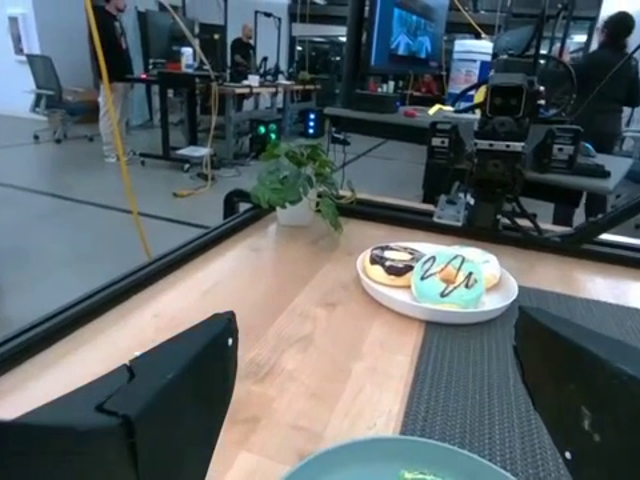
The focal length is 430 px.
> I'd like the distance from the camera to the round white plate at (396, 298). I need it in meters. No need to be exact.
Close to 0.47 m.
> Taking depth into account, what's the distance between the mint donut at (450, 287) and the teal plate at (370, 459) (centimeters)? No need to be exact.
24 cm
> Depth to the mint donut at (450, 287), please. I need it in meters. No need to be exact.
The mint donut at (450, 287) sits about 0.48 m away.
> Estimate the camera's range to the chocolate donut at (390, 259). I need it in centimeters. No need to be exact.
The chocolate donut at (390, 259) sits about 54 cm away.
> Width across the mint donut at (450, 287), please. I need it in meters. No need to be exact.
About 0.08 m, judging by the image.
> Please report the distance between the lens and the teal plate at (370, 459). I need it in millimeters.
The teal plate at (370, 459) sits about 286 mm away.
